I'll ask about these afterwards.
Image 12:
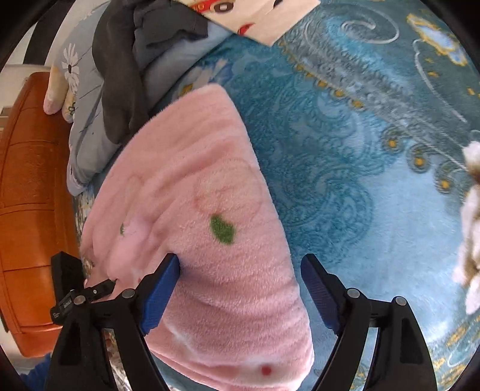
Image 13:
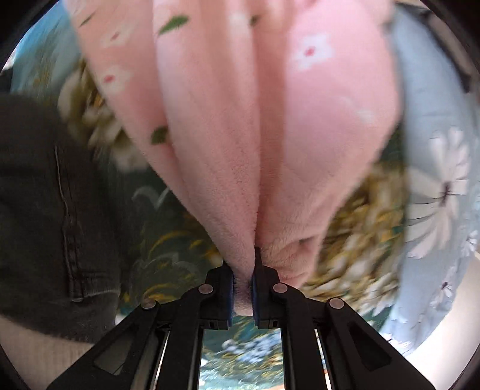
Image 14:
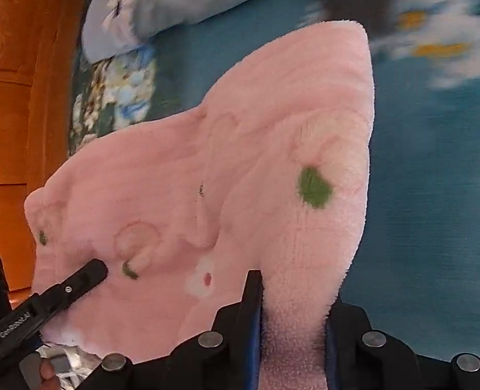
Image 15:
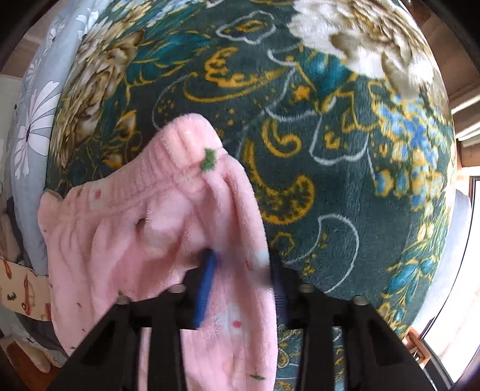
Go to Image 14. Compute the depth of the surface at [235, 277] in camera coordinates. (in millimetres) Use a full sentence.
The surface at [235, 277] has a depth from the camera of 138mm.
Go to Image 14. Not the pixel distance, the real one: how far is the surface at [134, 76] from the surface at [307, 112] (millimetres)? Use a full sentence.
The straight-line distance between the surface at [134, 76] and the surface at [307, 112] is 434mm.
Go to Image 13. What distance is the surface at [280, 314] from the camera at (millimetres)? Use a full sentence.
In camera coordinates, the surface at [280, 314] has a depth of 63mm.
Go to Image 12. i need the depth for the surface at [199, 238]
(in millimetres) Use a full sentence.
The surface at [199, 238] appears at a camera distance of 102mm.
